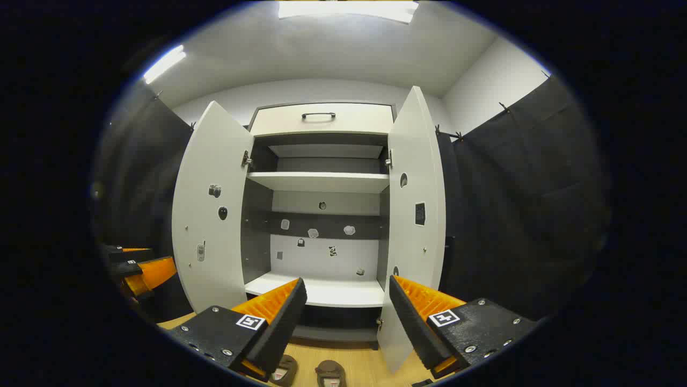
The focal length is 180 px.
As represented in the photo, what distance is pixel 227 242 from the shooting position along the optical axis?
15.48 inches

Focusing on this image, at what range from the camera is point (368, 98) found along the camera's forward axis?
5.197 ft

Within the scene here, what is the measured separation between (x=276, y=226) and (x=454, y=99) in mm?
2117

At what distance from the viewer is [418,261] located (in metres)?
0.287

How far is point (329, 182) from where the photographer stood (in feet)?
2.006

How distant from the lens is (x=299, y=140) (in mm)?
586

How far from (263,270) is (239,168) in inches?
19.57

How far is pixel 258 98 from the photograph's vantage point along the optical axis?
1.541 metres

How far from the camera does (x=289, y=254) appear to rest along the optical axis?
0.731 meters

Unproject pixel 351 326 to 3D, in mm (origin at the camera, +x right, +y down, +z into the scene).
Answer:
(28, 592, 508)

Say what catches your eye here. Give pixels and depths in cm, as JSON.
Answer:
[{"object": "bottom shelf", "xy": [322, 293], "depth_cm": 50.8}, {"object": "drawer", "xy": [322, 119], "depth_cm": 53.9}]

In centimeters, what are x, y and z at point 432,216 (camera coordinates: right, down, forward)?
(14.8, 3.7, 26.0)

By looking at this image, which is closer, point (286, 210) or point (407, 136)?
point (407, 136)

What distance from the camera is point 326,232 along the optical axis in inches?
29.74

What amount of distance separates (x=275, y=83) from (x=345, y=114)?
6.297ft

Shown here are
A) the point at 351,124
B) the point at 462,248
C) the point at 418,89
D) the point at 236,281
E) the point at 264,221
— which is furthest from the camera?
the point at 462,248

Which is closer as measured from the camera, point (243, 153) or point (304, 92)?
point (243, 153)

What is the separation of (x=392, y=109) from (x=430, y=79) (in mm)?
1745
